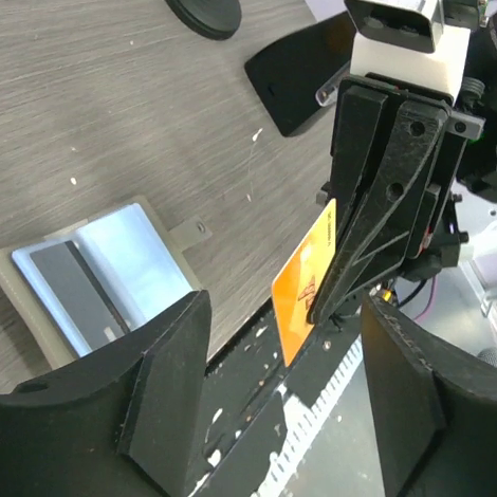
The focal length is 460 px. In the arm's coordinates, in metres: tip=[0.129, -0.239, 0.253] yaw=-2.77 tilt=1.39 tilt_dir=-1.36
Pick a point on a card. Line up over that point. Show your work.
Card: pixel (296, 282)
Spot straight below the gripper: (47, 386)
Error right in the image ≈ 0.036 m
Error up in the image ≈ 0.024 m
Image right, in the arm's axes = (cos(yaw), sin(yaw)) = (cos(-2.77), sin(-2.77)) = (-0.932, -0.363)
Image up, in the arm's axes = (-sin(yaw), cos(yaw)) = (0.363, -0.932)
Move = error right × image right + error up × image up = 0.036 × (-0.932, -0.363) + 0.024 × (0.363, -0.932) = (-0.025, -0.035) m
New position = tip + move = (0.129, -0.239) + (-0.025, -0.035) = (0.104, -0.274) m
Distance to move = √((-0.025)² + (-0.035)²) = 0.043 m
Already lined up (within 0.02 m)? 0.043 ≥ 0.02, so no
